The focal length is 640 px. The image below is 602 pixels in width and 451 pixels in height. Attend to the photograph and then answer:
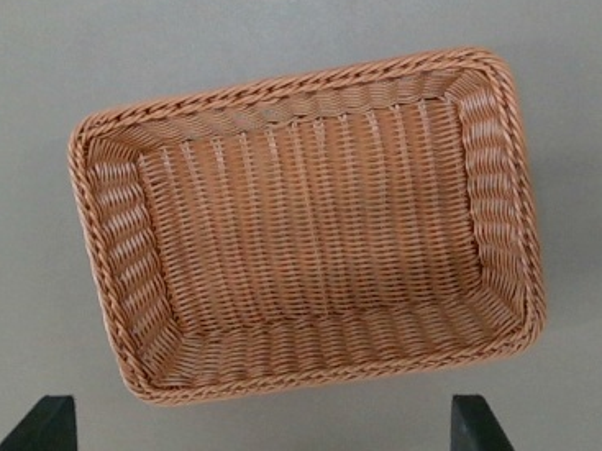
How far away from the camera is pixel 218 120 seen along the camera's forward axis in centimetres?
50.5

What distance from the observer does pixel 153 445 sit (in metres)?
0.607

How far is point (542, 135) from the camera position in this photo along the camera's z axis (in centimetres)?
52.5

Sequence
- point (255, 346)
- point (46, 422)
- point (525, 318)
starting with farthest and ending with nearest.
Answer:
point (255, 346) > point (525, 318) > point (46, 422)

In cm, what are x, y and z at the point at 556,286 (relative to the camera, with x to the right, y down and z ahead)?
(22.2, 5.2, 55.4)

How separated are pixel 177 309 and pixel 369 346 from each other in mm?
172

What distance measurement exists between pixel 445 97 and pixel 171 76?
0.229m

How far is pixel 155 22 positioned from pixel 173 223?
0.171m

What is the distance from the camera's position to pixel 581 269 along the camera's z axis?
1.803 ft

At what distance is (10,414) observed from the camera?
607 millimetres

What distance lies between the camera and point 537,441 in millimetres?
588

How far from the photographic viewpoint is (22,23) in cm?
52.3

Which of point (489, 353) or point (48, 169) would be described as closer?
point (489, 353)

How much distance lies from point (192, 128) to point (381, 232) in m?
0.180

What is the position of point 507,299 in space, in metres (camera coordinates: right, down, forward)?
(0.168, 0.059, 0.523)

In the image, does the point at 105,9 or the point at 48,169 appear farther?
the point at 48,169

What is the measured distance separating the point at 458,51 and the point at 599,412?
1.153 ft

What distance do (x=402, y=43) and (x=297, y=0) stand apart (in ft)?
0.306

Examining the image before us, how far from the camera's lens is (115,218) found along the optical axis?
51.7cm

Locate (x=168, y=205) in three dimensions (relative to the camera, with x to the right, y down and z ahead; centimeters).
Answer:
(-11.4, -1.8, 54.8)

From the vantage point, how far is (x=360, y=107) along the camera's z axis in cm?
51.5

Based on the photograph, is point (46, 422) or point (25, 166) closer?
point (46, 422)

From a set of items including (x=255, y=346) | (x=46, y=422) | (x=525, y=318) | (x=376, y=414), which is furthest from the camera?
(x=376, y=414)
